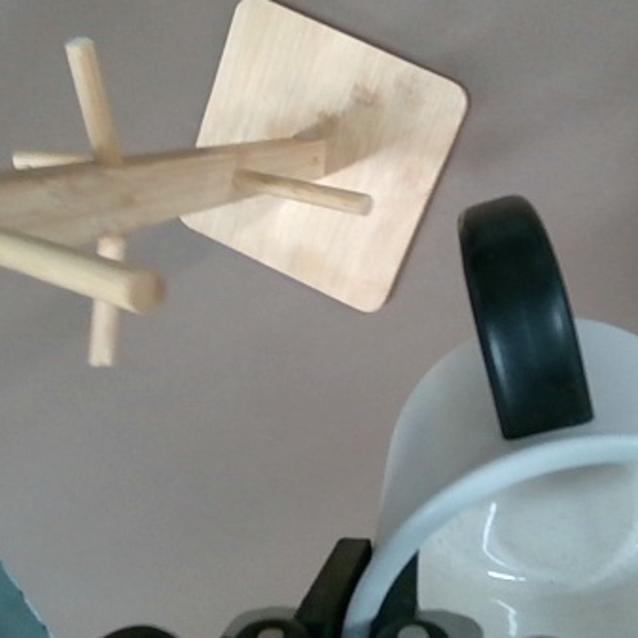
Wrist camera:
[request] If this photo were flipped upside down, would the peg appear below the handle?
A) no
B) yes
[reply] B
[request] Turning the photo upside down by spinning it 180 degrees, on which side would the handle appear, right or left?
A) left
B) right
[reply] A
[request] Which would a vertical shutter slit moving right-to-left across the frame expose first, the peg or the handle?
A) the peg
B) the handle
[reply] B
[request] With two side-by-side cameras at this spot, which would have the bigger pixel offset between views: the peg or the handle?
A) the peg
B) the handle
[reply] B
